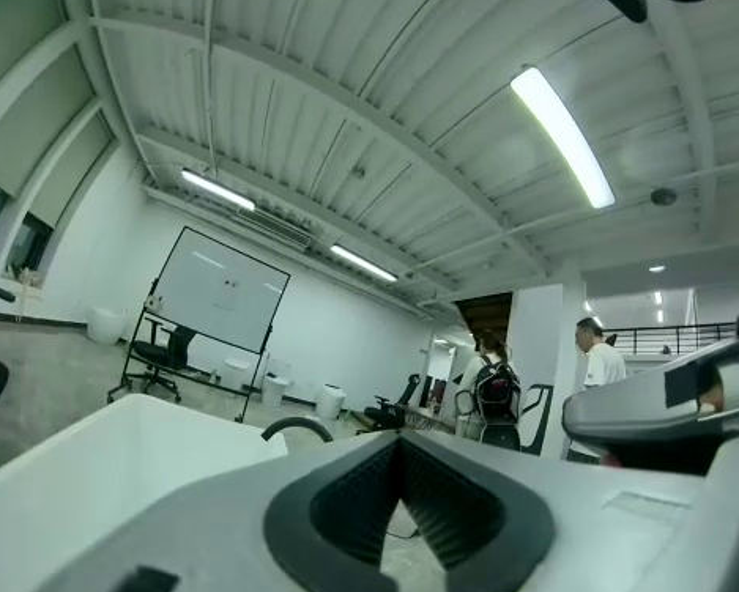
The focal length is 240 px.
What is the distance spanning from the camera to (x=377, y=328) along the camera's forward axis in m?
4.98

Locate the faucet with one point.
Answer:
(295,421)

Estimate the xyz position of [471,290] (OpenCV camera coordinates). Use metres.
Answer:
(1.687, -0.109, 3.709)

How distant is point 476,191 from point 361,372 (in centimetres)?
388.6

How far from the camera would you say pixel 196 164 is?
2858 mm

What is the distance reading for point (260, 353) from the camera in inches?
91.48

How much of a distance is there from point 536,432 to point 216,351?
16.103 feet

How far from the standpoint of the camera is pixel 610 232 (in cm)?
175.1

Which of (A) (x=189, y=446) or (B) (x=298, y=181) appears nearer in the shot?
(A) (x=189, y=446)

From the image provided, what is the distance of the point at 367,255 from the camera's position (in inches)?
167.20

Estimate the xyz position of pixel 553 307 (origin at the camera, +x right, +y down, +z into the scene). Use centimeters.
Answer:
(246.2, 12.0, 264.6)

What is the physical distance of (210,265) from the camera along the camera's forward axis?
2163 millimetres

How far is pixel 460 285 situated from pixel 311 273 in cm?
282.9

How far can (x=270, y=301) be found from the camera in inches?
95.70

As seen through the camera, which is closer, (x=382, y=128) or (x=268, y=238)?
(x=382, y=128)

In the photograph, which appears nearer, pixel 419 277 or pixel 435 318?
pixel 419 277

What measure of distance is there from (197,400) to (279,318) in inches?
80.45

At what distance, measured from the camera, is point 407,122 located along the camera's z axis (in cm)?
173.2
